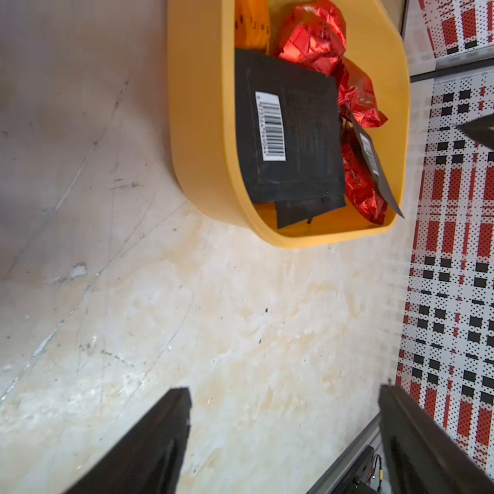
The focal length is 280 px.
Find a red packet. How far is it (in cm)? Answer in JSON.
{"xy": [311, 36], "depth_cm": 17.4}
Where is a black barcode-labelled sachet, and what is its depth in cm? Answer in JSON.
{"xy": [269, 112], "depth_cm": 16.1}
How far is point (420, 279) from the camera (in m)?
0.67
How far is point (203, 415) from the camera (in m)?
0.20
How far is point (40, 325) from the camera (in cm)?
12.1
